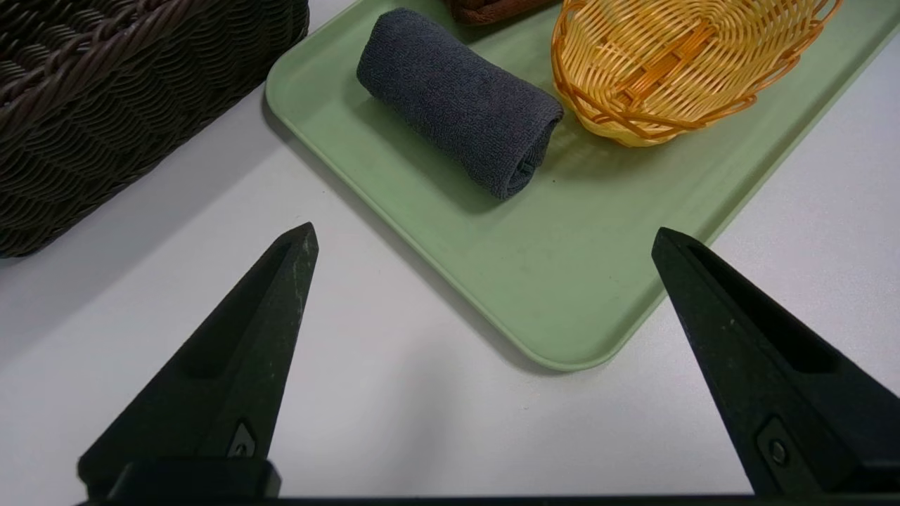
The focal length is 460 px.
The real width of the rolled grey towel is roughly 5.2 centimetres.
The distance of the green tray at [563, 281] from the small yellow wicker basket at [675, 63] is about 15.4 centimetres.
The longest measurement of the rolled grey towel is around 11.8 centimetres.
